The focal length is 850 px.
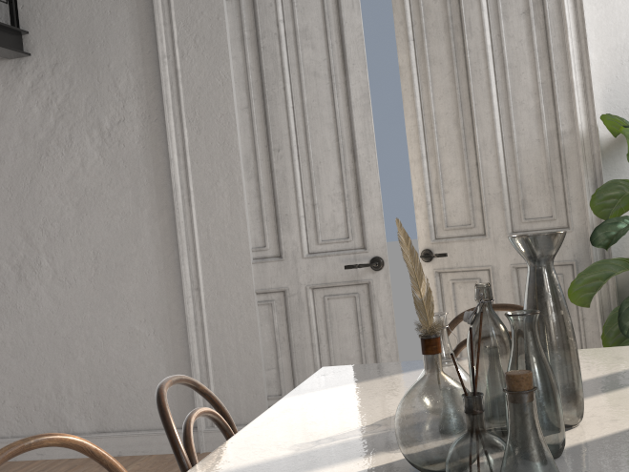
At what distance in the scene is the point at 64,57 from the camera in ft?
16.8

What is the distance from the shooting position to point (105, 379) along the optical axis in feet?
16.8

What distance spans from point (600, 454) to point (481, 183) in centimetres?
338

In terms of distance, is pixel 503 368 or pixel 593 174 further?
pixel 593 174

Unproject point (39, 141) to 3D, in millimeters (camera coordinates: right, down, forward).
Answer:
(-1670, -576, 5176)

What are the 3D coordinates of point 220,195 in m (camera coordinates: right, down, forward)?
(-0.54, -0.23, 4.89)

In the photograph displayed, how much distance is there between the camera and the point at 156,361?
5.03 metres

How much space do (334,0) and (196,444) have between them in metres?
2.67

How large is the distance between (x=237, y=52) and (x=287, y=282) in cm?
136

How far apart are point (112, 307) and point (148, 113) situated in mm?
1172

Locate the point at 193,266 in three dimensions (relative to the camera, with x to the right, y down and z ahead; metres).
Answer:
(-0.70, 0.18, 4.95)

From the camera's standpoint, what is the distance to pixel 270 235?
4.87 meters

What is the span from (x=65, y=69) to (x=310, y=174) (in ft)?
5.42

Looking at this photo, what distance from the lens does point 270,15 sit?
4800 mm

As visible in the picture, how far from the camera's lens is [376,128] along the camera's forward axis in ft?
151

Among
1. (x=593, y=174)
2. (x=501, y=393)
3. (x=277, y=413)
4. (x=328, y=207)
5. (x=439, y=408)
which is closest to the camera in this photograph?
(x=439, y=408)

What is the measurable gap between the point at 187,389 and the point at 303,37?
2.14 m

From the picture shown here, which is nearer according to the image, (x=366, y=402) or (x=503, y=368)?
(x=503, y=368)

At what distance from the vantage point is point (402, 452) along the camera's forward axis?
1465mm

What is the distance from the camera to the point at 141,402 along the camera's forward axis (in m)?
5.07

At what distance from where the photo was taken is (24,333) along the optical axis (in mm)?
5247

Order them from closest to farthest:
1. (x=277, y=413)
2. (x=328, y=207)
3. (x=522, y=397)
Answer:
(x=522, y=397)
(x=277, y=413)
(x=328, y=207)
